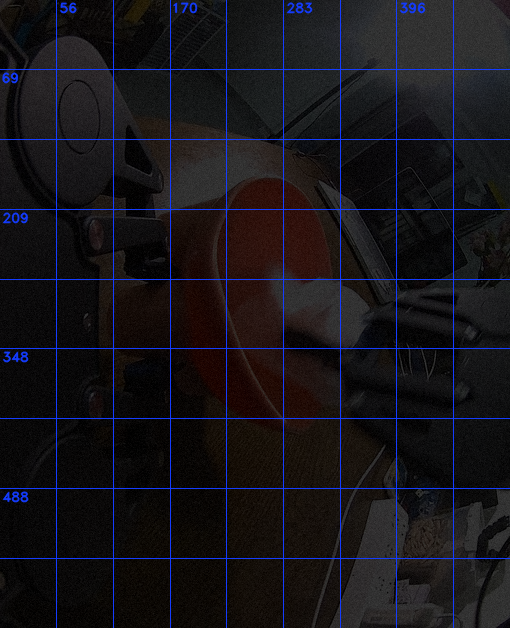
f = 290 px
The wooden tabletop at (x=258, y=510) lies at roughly 189mm from the camera.
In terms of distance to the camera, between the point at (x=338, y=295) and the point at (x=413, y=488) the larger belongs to the point at (x=413, y=488).
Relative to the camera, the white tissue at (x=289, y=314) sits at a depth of 161mm.
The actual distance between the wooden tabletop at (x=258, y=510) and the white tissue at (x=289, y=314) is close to 150mm.
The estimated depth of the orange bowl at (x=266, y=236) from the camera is 170mm.
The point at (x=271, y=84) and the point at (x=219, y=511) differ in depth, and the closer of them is the point at (x=219, y=511).
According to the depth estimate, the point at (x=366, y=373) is 134mm from the camera.
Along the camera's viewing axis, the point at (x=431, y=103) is 3043mm out.
